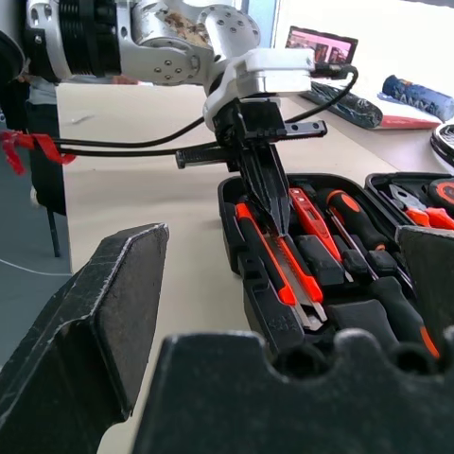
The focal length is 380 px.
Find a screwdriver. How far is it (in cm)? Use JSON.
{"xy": [407, 323], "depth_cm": 22.4}
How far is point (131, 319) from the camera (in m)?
0.071
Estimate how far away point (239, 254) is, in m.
0.258
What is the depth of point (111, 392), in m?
0.065
